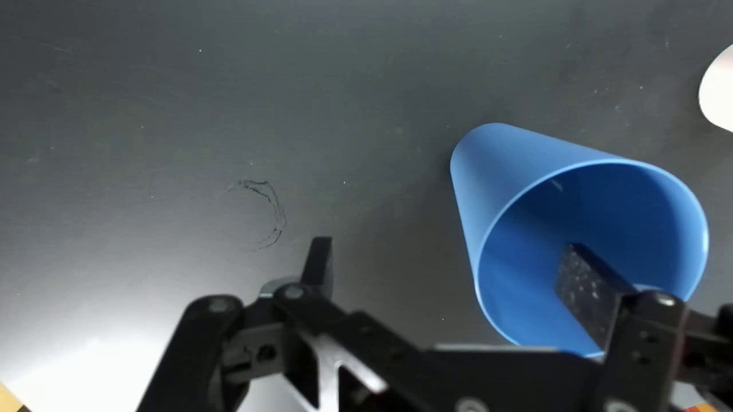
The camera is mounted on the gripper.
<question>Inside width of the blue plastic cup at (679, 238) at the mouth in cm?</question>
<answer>8.3</answer>
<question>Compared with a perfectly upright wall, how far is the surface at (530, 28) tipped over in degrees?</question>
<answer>90</answer>
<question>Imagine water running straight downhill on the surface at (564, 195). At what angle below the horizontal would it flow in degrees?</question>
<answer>90</answer>
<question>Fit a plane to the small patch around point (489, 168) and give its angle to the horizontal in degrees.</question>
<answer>83</answer>
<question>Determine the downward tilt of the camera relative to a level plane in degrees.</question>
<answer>68</answer>
